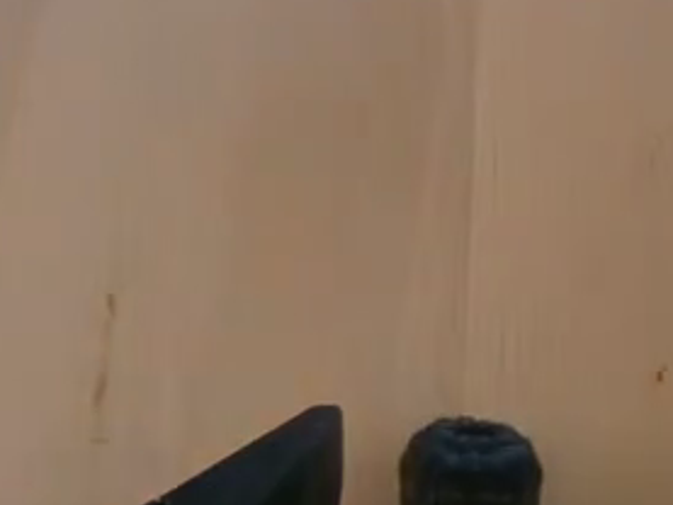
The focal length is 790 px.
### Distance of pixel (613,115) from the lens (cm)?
Roughly 16.5 centimeters.

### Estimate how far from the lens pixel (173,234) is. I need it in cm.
Maybe 16.5 centimeters.

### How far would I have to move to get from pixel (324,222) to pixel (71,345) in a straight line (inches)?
The distance is about 2.1 inches.

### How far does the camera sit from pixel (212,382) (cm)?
That's 15.2 centimeters.

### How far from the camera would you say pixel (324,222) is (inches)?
6.4 inches or so.

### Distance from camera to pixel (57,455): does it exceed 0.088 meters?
Yep.

